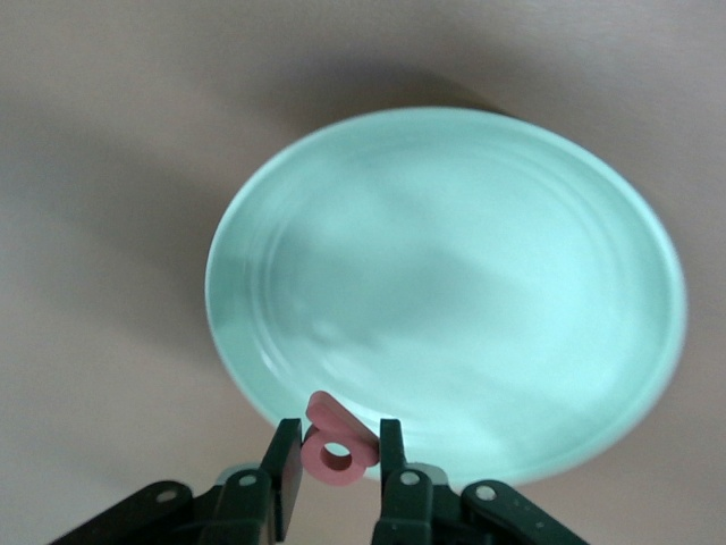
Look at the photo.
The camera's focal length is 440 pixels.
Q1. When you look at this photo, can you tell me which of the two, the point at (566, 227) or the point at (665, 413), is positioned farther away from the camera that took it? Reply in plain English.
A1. The point at (665, 413) is the more distant one.

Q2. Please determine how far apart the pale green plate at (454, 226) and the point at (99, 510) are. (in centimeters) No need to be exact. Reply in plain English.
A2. Straight line: 40 cm.

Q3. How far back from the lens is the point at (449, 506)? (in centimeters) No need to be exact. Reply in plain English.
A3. Close to 11 cm.

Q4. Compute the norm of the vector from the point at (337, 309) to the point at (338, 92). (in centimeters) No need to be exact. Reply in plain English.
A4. About 10 cm apart.

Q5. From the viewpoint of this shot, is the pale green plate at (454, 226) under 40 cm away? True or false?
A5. true

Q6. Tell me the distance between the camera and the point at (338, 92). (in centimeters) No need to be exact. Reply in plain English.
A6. I'd say 17 cm.

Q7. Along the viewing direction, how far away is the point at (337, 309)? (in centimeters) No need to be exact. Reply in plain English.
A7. Looks like 22 cm.

